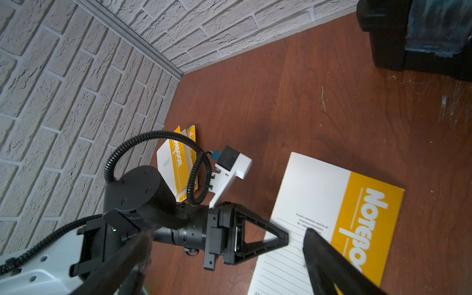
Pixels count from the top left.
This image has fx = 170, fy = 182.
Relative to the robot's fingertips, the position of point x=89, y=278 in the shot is lower.
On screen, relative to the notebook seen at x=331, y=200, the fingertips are lower.
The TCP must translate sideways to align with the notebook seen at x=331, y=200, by 5 in to the right.
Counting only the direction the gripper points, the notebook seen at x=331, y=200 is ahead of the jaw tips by 4 in.
